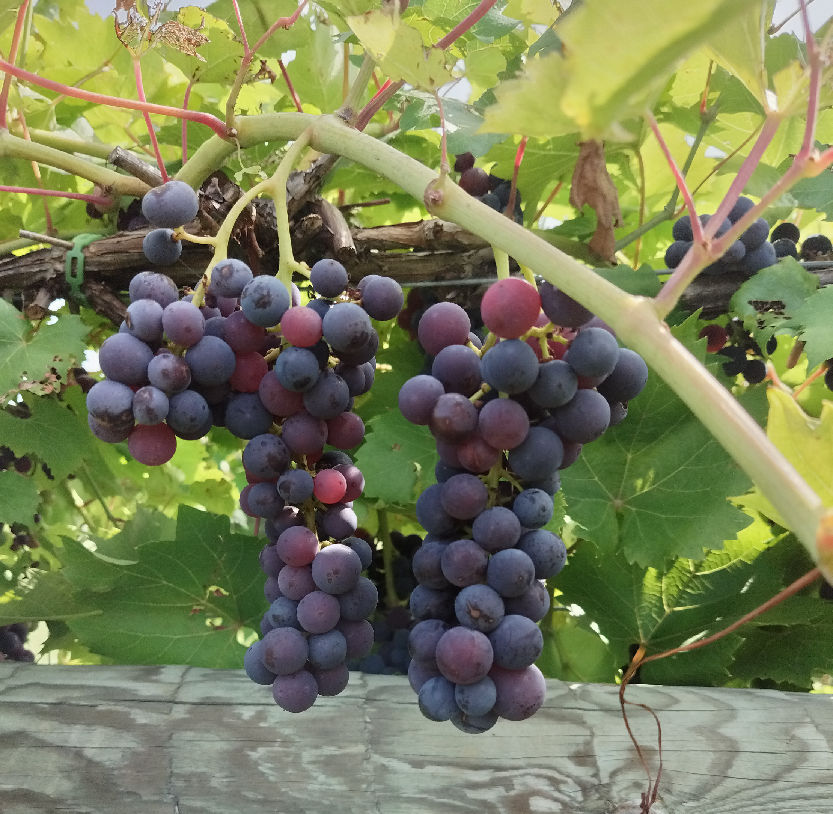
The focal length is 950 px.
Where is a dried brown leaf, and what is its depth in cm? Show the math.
Location: (596, 196)
Endpoints: (586, 142), (609, 260)
Span in pixels = √((609 - 586)² + (260 - 142)²) = 120 px
Real span ≈ 4.5 cm
Distance from the camera = focal length × real span / span in pixels = 950 × 4.5 / 120 = 35.6 cm
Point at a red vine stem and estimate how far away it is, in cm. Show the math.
Location: (678, 179)
Endpoints: (648, 111), (701, 241)
Span in pixels = √((701 - 648)² + (241 - 111)²) = 140 px
Real span ≈ 4.2 cm
Distance from the camera = focal length × real span / span in pixels = 950 × 4.2 / 140 = 28.5 cm
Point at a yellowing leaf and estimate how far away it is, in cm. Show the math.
Location: (401, 50)
Endpoints: (350, 17), (445, 82)
Span in pixels = √((445 - 350)² + (82 - 17)²) = 115 px
Real span ≈ 3.9 cm
Distance from the camera = focal length × real span / span in pixels = 950 × 3.9 / 115 = 32.2 cm
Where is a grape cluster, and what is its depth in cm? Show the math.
Location: (502, 487)
Endpoints: (459, 727), (546, 284)
Span in pixels = √((546 - 459)² + (727 - 284)²) = 451 px
Real span ≈ 15.5 cm
Distance from the camera = focal length × real span / span in pixels = 950 × 15.5 / 451 = 32.6 cm
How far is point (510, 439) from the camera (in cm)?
31.2
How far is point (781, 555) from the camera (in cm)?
52.2
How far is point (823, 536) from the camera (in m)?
0.226
